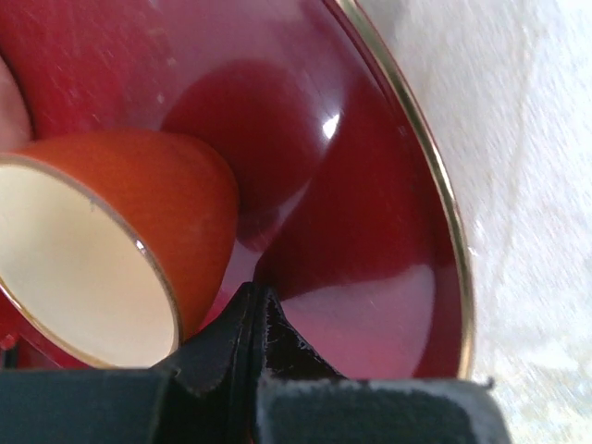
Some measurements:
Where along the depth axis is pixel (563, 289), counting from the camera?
114 millimeters
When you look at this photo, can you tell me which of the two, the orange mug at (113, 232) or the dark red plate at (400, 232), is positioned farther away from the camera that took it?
the dark red plate
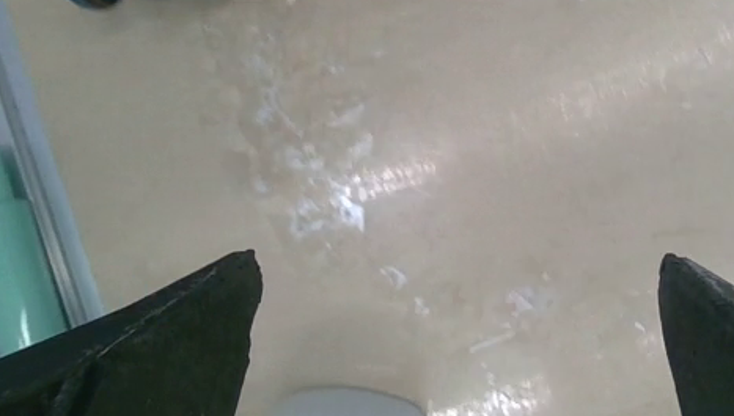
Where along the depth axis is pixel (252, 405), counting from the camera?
408 millimeters
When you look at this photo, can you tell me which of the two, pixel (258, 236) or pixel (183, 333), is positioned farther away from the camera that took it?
pixel (258, 236)
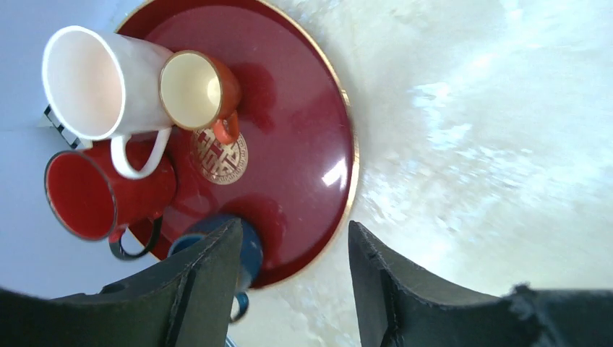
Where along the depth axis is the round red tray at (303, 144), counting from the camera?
296 millimeters
